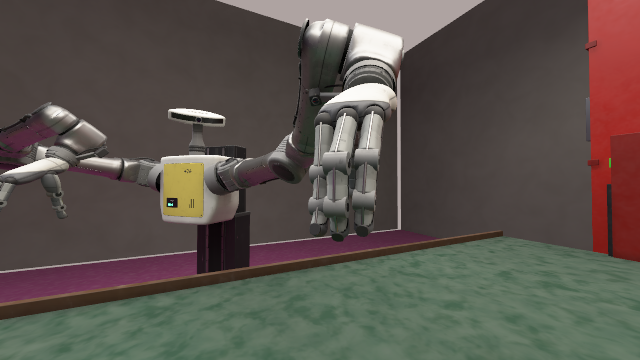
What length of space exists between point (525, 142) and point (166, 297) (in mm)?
4424

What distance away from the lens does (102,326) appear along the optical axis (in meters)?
0.490

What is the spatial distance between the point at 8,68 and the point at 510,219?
22.854 feet

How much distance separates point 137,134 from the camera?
11.248 feet

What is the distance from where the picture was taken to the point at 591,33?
4.154ft

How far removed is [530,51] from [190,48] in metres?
5.055

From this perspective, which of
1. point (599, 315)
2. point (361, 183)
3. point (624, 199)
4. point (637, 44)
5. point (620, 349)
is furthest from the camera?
point (637, 44)

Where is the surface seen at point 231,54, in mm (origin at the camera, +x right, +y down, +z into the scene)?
(-1503, -2131, 4013)

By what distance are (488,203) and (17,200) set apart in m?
6.498

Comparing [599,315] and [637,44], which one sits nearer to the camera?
[599,315]

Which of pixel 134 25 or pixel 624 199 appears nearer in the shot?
pixel 624 199

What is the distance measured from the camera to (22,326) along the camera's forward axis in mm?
489

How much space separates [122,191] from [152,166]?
10.214 feet

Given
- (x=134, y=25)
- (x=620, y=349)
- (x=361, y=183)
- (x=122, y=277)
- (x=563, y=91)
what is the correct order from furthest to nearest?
(x=134, y=25) > (x=563, y=91) > (x=122, y=277) > (x=620, y=349) > (x=361, y=183)

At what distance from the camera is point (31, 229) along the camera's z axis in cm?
294.4

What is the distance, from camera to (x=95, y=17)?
3245 mm

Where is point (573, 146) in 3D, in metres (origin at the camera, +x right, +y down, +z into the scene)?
(3.159, -0.417, 2.944)

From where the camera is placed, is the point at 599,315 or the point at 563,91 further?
the point at 563,91

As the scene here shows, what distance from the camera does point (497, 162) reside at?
3708 mm

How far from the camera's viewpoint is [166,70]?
11.804 feet

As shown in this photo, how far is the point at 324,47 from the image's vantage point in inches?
12.17

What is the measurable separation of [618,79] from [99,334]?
7.242 feet

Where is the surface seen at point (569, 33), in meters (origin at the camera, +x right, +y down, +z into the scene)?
(3.154, -1.852, 2.987)
